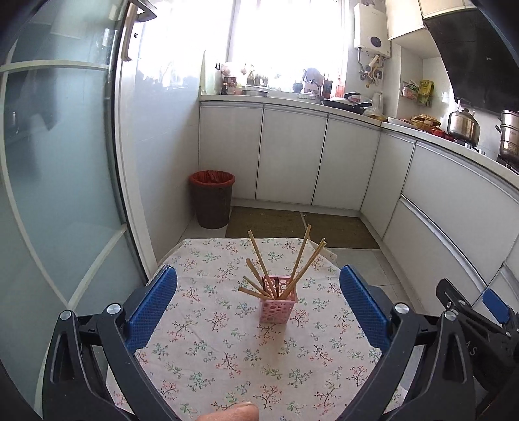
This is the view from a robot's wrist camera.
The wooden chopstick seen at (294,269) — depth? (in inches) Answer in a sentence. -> The camera is separated from the wooden chopstick seen at (294,269) by 17.3 in.
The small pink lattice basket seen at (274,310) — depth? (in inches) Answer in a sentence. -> The camera is separated from the small pink lattice basket seen at (274,310) by 15.8 in.
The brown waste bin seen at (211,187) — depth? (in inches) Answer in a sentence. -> The camera is separated from the brown waste bin seen at (211,187) by 41.3 in.
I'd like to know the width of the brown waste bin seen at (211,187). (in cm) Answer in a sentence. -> The brown waste bin seen at (211,187) measures 22.7 cm across.
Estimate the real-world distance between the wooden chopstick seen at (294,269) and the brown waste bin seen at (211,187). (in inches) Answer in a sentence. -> Between the wooden chopstick seen at (294,269) and the brown waste bin seen at (211,187), the distance is 29.3 in.
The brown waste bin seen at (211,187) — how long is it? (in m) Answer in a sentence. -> In real life, the brown waste bin seen at (211,187) is about 0.369 m long.
